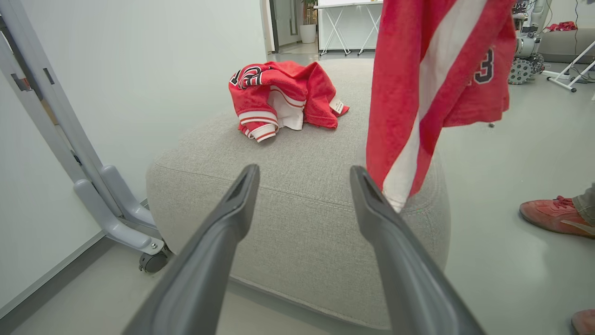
Q: Does the red garment located at (281, 91) surpass 20 cm in width? True or false?
A: False.
Q: Could you estimate how far the red shoe located at (552, 214) is from the camera? (in centimeters)
A: 58.2 cm.
Q: How big is the red garment located at (281, 91) along its longest side? (in centimeters)
A: 17.9 cm.
Q: how far away is the red garment located at (281, 91) from the camera in this shot
(in centimeters)
A: 38.1 cm.
